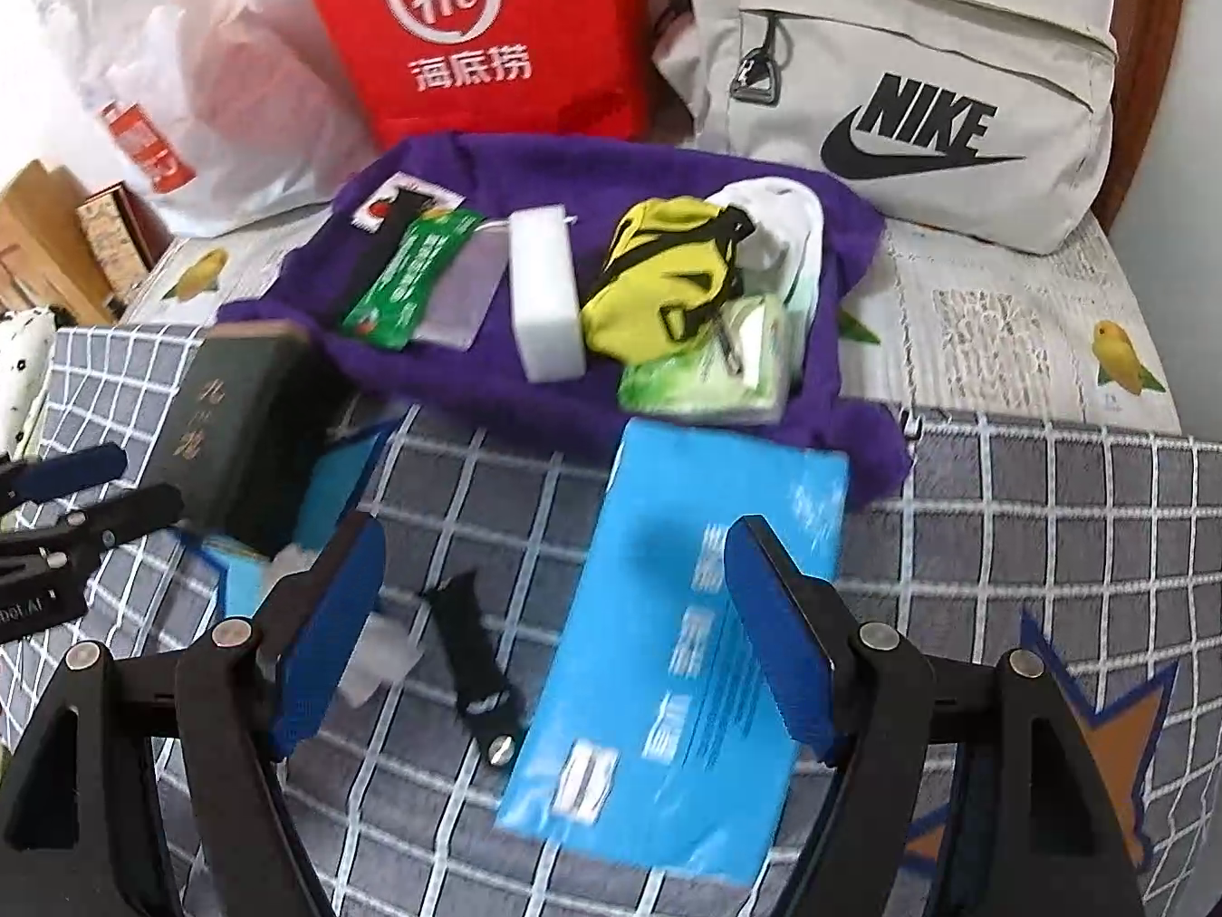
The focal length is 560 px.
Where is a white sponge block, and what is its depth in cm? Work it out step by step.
Position in the image: (541, 259)
Endpoints: (511, 298), (576, 291)
Size in the image = sqrt((576 - 511)^2 + (298 - 291)^2) = 65 px
Actual size ≈ 3.1 cm
Depth = focal length * actual size / size in the image = 560 * 3.1 / 65 = 26.7 cm
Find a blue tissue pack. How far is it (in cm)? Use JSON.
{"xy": [657, 755], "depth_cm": 13.7}
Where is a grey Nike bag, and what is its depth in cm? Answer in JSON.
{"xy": [868, 59], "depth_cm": 25.7}
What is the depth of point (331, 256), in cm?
36.2
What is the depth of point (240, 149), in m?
0.371
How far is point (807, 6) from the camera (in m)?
0.260
